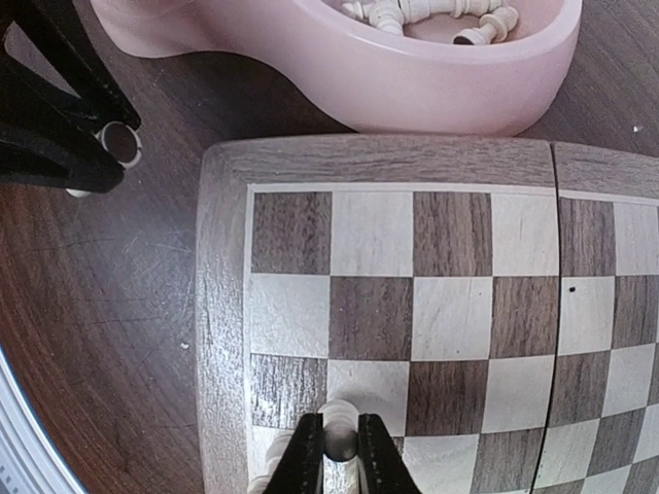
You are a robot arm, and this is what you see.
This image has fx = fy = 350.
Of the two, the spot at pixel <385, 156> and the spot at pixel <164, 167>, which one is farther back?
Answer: The spot at pixel <164, 167>
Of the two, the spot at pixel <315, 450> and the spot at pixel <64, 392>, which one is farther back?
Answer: The spot at pixel <64, 392>
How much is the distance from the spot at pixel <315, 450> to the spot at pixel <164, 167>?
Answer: 15.2 cm
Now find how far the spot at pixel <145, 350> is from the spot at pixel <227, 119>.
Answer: 12.5 cm
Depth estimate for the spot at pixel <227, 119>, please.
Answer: 16.2 cm
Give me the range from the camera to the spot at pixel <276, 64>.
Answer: 15.5 cm
